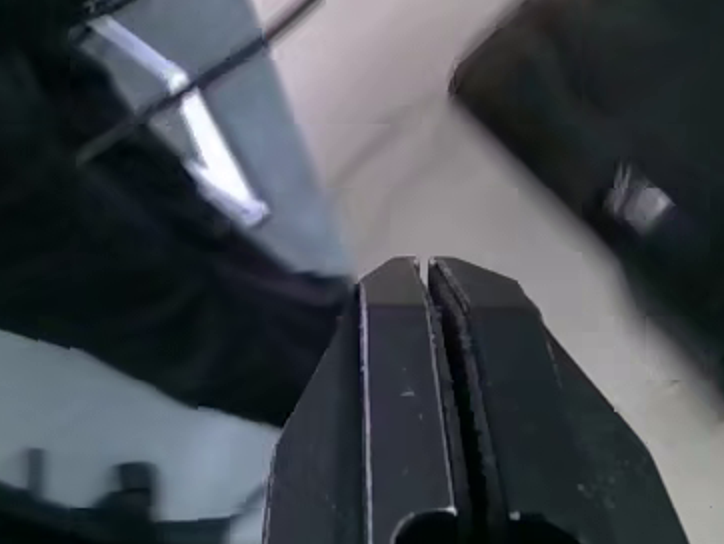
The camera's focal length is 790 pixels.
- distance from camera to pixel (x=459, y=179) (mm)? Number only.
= 246
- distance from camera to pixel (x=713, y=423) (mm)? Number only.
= 175
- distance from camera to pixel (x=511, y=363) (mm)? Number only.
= 72
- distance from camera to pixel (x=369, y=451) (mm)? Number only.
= 63
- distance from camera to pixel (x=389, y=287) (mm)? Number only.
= 81
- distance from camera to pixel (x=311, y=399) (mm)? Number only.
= 70
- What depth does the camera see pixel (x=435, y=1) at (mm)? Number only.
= 286
